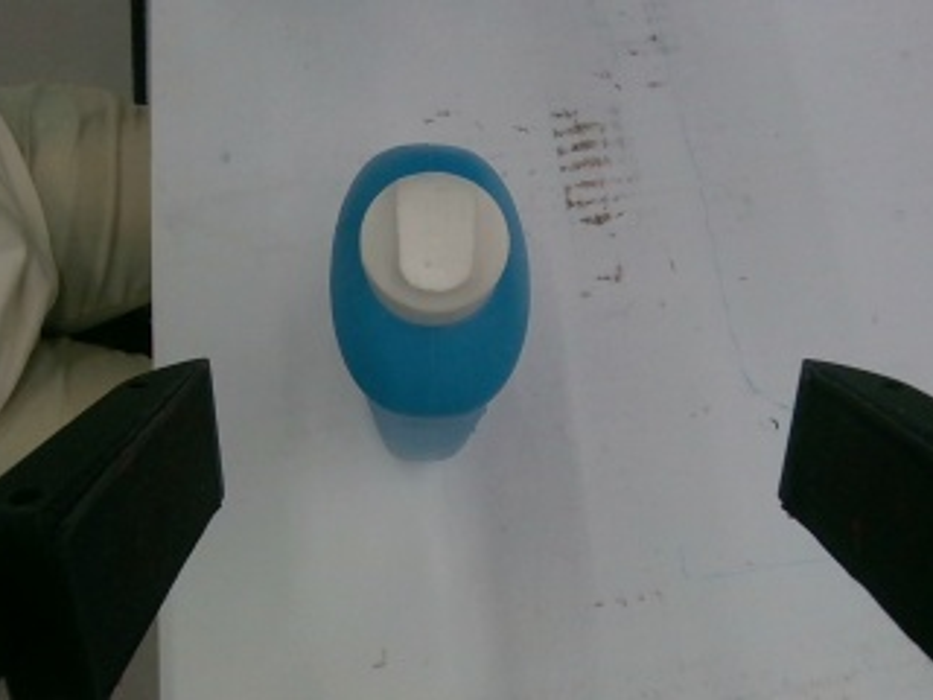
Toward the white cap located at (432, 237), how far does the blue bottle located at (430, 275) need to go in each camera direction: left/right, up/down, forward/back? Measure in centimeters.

Right 0.1 cm; up 0.8 cm; forward 0.1 cm.

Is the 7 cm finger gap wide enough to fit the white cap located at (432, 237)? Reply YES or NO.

YES.

